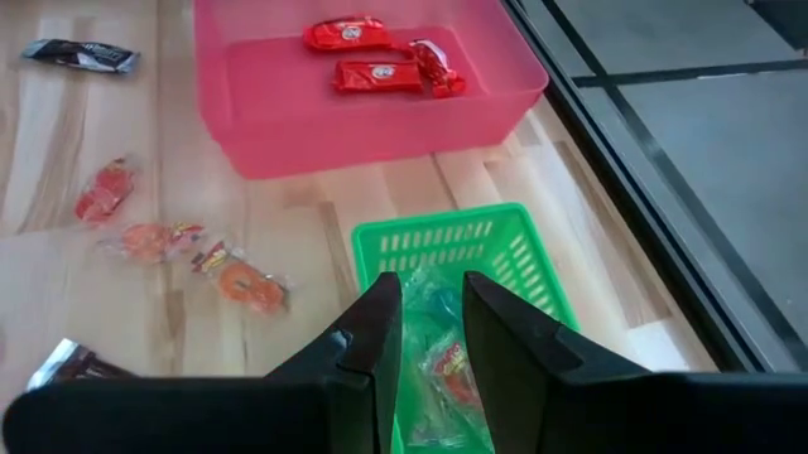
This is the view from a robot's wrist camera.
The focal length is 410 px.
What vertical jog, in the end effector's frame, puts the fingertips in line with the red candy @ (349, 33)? up by 0.089 m
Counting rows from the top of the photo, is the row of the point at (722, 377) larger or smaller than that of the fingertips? larger
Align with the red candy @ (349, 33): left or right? left
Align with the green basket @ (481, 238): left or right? right
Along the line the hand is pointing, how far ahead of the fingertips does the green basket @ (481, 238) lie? about 0.161 m
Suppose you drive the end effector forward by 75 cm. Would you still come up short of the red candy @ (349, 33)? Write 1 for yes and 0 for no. 0
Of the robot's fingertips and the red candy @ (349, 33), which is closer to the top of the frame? the red candy @ (349, 33)
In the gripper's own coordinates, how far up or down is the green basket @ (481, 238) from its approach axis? down by 0.051 m
